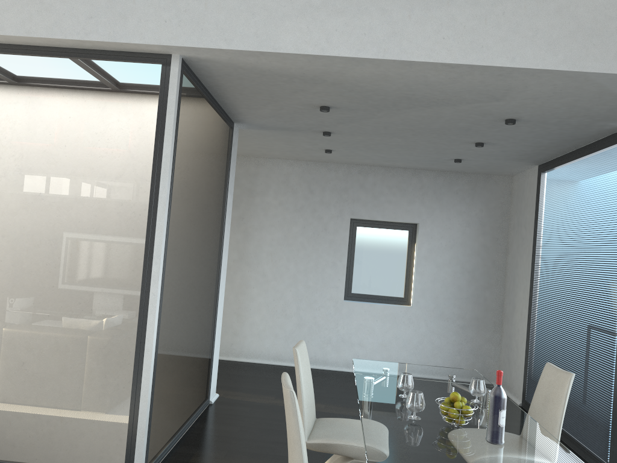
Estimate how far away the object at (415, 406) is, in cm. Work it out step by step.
Endpoints: (415, 390), (415, 420)
Physical span ≈ 15.2 cm
Span in the image = 420 - 390 = 30 px
Focal length ≈ 530 px
Distance from the camera = focal length × physical span / span in the image = 530 × 15.2 / 30 = 268.5 cm
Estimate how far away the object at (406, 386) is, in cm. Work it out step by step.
Endpoints: (405, 372), (405, 397)
Physical span ≈ 14.8 cm
Span in the image = 397 - 372 = 25 px
Distance from the camera = focal length × physical span / span in the image = 530 × 14.8 / 25 = 313.8 cm
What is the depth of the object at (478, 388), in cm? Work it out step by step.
Endpoints: (476, 377), (478, 403)
Physical span ≈ 15.1 cm
Span in the image = √((478 - 476)² + (403 - 377)²) = 26 px
Distance from the camera = focal length × physical span / span in the image = 530 × 15.1 / 26 = 307.8 cm
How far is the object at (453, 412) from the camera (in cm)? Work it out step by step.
Endpoints: (435, 400), (477, 410)
Physical span ≈ 21.4 cm
Span in the image = √((477 - 435)² + (410 - 400)²) = 43 px
Distance from the camera = focal length × physical span / span in the image = 530 × 21.4 / 43 = 263.8 cm
